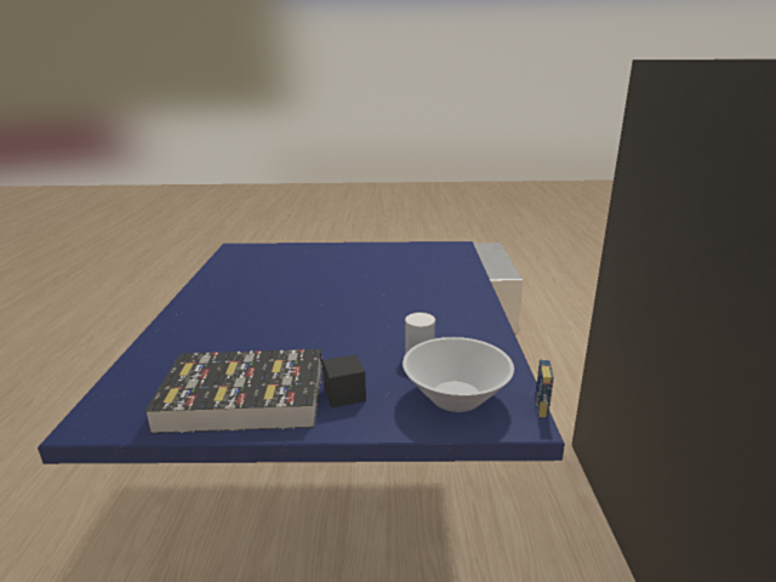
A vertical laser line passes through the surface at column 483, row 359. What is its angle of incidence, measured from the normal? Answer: around 54 degrees
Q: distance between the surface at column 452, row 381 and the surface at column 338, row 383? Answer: around 17 cm
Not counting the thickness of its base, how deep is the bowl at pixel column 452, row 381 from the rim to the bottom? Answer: around 5 cm
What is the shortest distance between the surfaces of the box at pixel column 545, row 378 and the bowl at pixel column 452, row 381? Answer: around 3 cm
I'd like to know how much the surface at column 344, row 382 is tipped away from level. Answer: around 89 degrees
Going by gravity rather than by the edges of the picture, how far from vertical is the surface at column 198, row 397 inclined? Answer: around 90 degrees
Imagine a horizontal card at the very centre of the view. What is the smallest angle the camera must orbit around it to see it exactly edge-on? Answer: around 23 degrees
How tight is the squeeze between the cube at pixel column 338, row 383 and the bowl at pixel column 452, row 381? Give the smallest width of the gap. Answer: around 5 cm
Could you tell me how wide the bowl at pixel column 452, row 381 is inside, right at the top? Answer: around 14 cm
